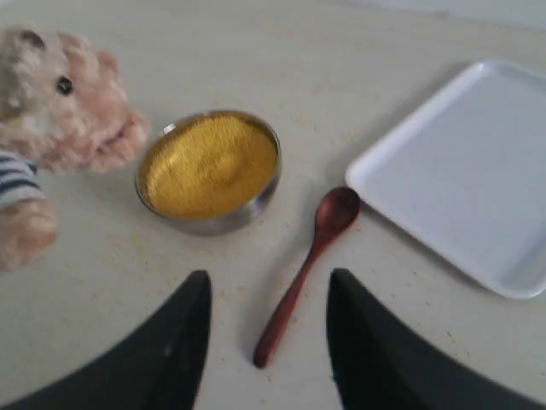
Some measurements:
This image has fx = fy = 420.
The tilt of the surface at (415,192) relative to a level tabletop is 1 degree.
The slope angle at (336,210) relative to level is 10 degrees.
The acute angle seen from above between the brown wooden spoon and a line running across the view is 56 degrees.
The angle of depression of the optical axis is 53 degrees.
